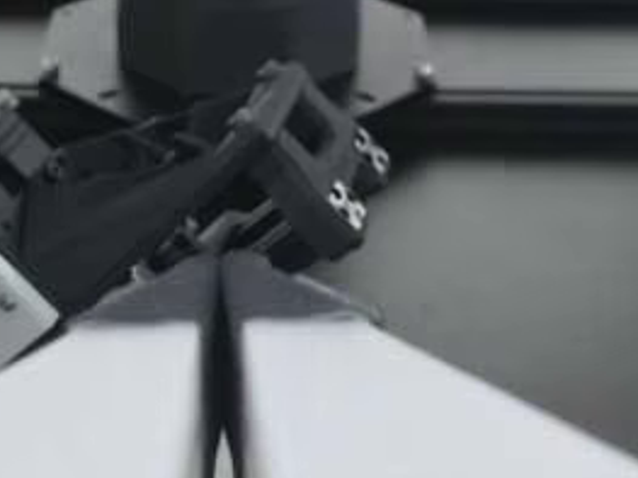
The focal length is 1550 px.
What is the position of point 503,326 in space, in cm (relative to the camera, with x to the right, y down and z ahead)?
(7.5, 3.5, 63.3)

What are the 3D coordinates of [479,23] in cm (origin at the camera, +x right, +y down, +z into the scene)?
(9.1, -12.3, 88.7)

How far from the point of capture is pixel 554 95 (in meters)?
0.779

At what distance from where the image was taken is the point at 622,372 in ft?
1.998

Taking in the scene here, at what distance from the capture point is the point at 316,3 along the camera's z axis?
737mm

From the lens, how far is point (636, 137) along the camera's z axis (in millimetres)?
776

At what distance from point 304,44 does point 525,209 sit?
0.436ft

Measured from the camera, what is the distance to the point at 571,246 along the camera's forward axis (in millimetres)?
687

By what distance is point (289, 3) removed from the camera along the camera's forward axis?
730 millimetres

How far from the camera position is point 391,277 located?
0.660 metres

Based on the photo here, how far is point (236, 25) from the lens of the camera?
73.0 centimetres

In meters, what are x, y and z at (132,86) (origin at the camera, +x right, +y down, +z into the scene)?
(-0.092, -0.075, 0.757)

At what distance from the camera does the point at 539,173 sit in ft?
2.427
